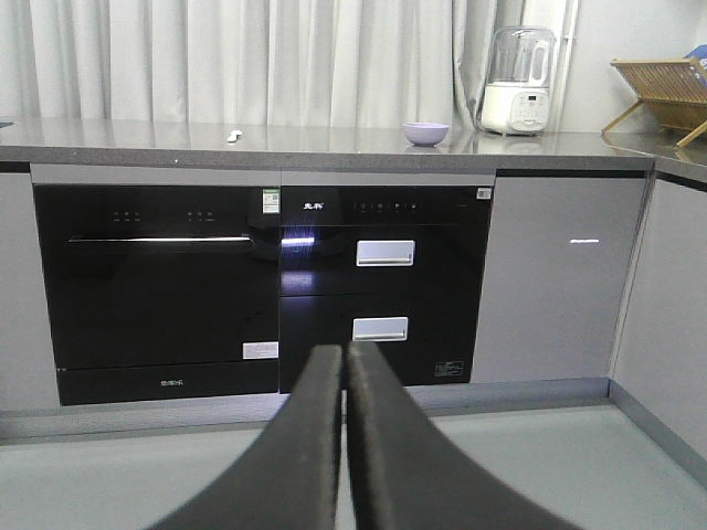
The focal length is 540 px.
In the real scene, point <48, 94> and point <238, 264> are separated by 39 inches, point to point.
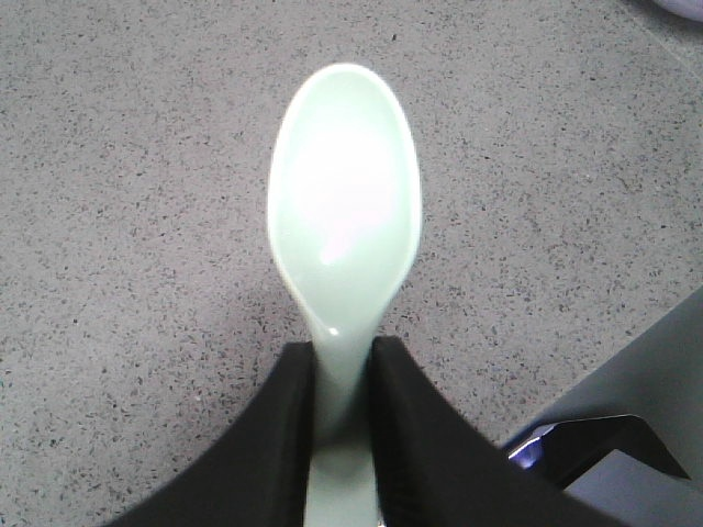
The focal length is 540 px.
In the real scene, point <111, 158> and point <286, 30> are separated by 6 inches, point to point.
